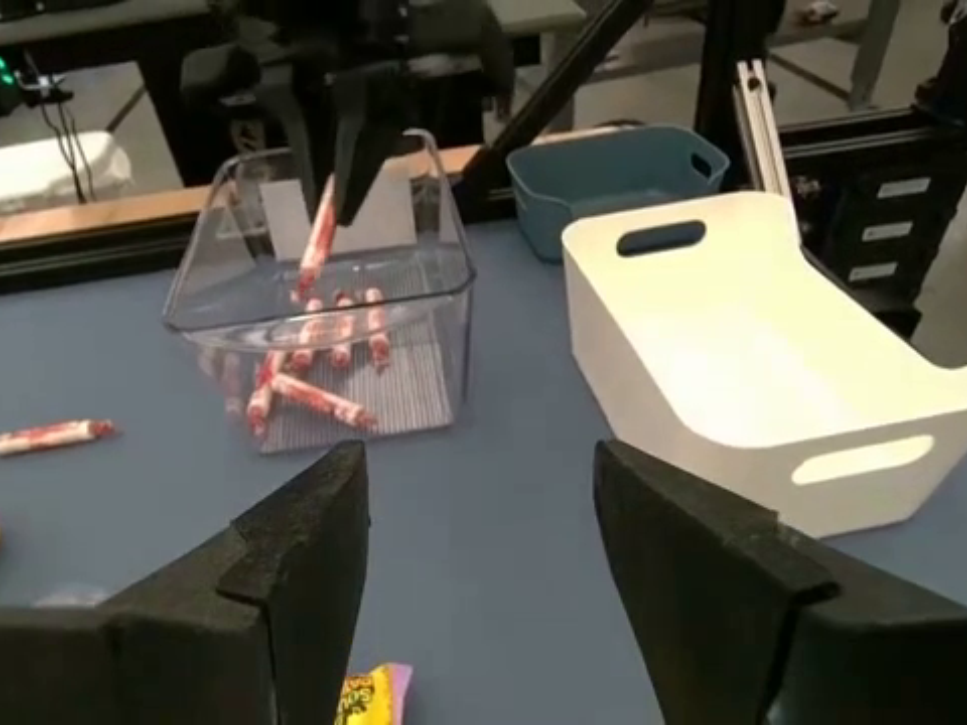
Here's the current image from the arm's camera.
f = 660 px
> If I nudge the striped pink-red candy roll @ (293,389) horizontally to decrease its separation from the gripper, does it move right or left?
right
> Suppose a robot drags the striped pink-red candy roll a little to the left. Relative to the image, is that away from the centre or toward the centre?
away from the centre
